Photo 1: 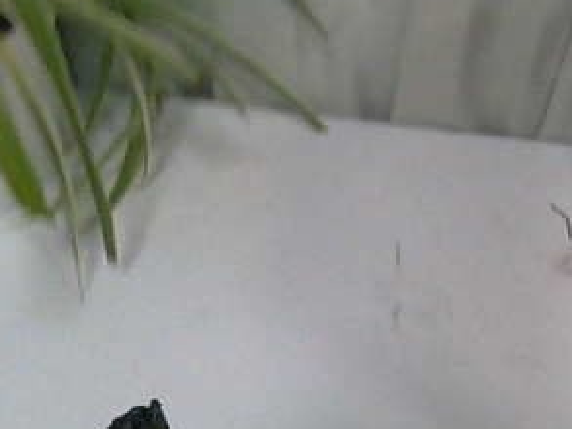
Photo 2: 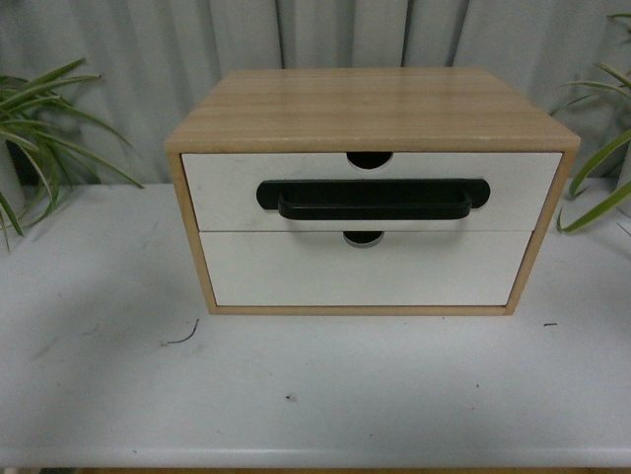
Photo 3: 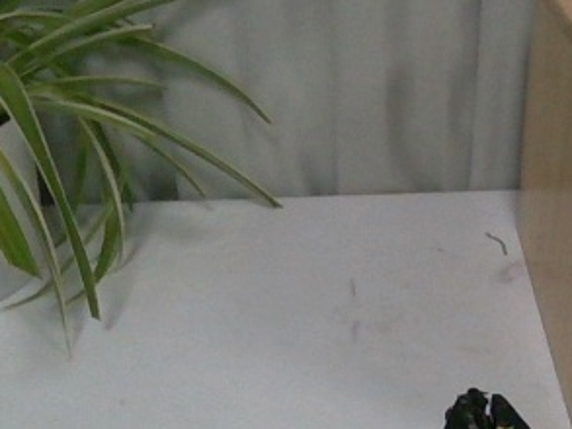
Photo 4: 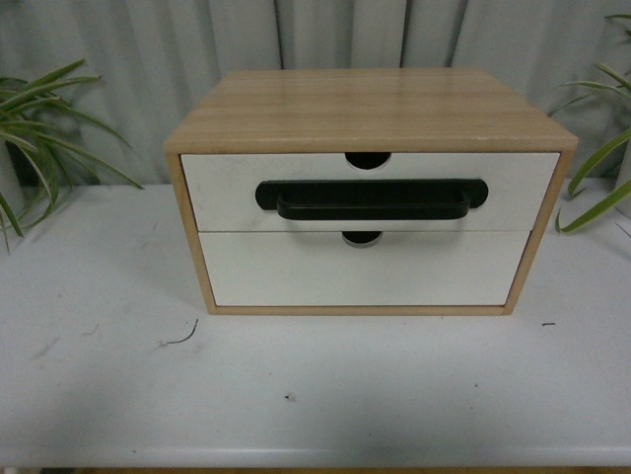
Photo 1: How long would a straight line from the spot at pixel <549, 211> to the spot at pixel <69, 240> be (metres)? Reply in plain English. Measured in 3D, the distance from the spot at pixel <549, 211> to the spot at pixel <69, 240> is 0.328 m.
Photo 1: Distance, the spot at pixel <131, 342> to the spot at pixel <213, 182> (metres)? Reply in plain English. The actual distance between the spot at pixel <131, 342> and the spot at pixel <213, 182> is close to 0.143 m.
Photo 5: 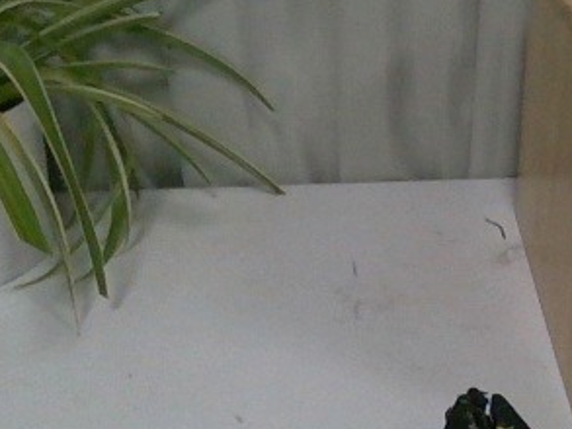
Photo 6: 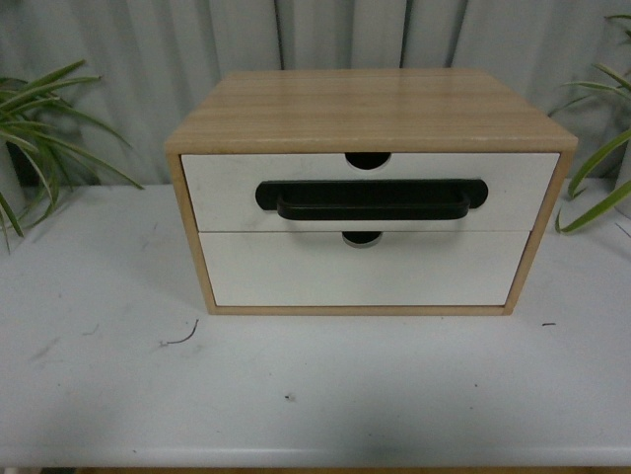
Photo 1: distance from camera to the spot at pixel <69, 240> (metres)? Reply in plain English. The depth of the spot at pixel <69, 240> is 0.517 m.
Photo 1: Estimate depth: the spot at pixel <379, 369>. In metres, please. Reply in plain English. Along the camera's viewing axis, the spot at pixel <379, 369> is 0.449 m out.
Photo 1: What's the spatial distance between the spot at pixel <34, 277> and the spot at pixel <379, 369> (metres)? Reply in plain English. The Euclidean distance from the spot at pixel <34, 277> to the spot at pixel <379, 369> measures 0.217 m.
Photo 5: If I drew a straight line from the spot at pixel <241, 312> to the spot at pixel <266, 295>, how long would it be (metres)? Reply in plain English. The spot at pixel <241, 312> and the spot at pixel <266, 295> sit about 0.024 m from each other.
